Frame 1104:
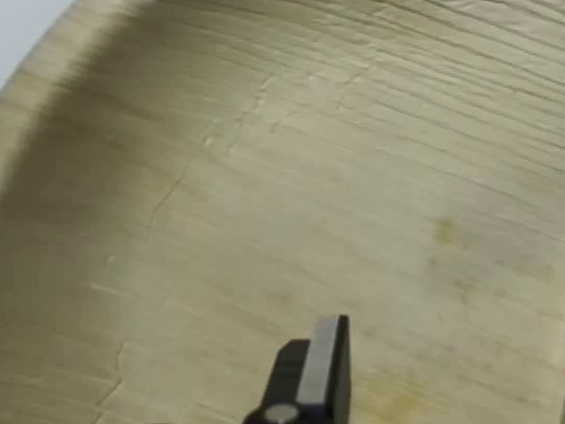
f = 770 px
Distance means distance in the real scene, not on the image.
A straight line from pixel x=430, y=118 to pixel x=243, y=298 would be 61mm long.
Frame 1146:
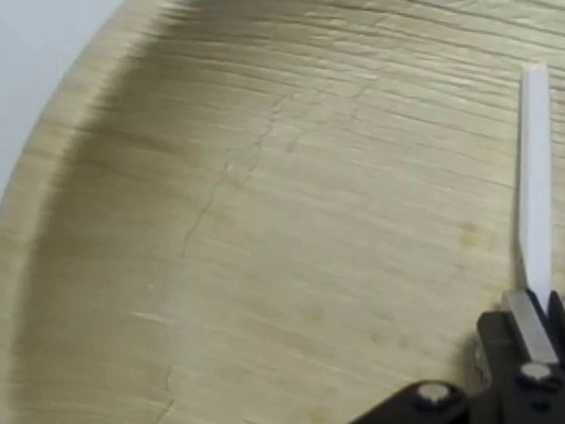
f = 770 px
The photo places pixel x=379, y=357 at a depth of 181mm.
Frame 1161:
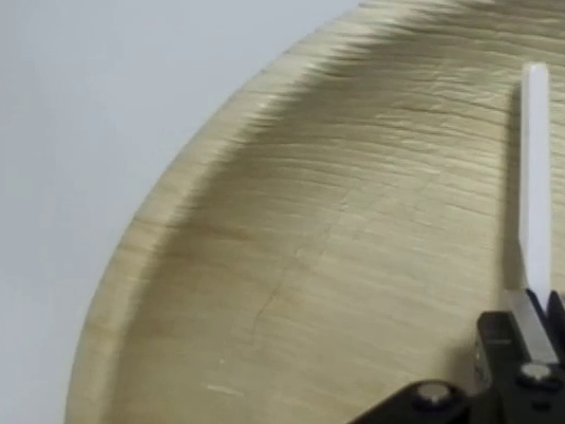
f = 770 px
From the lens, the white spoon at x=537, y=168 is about 169mm away.
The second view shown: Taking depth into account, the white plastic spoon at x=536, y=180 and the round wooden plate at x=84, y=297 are 102mm apart.
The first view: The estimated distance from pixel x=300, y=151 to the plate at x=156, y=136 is 31mm.
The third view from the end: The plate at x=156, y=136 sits 177mm from the camera.
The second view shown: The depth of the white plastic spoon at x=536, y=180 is 161mm.
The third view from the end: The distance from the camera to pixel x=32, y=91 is 162mm.
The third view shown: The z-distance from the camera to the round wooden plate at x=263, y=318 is 197mm.
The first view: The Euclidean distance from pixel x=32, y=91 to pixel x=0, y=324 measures 51mm.
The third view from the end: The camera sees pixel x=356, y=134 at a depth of 178mm.
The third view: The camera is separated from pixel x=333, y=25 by 165mm.
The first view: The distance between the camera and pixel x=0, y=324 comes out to 177mm.
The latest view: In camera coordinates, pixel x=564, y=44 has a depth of 165mm.
